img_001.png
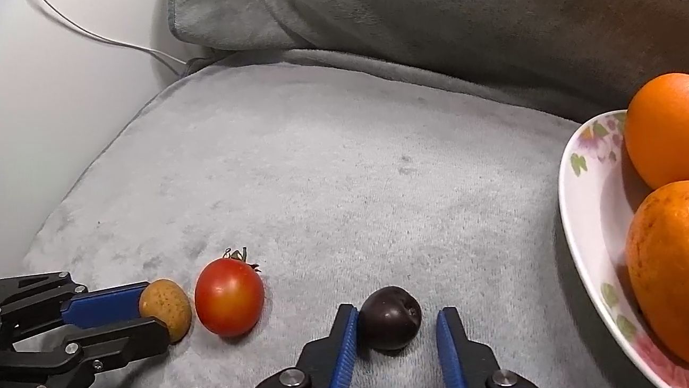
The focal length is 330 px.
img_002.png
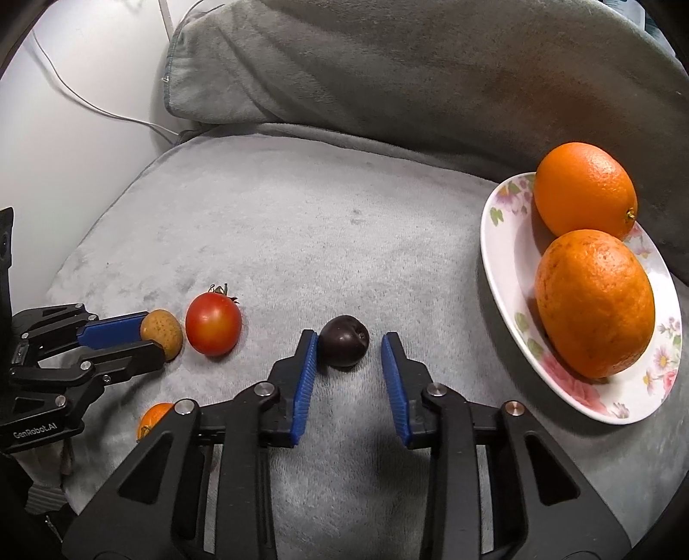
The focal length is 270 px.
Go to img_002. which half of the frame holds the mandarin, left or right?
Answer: right
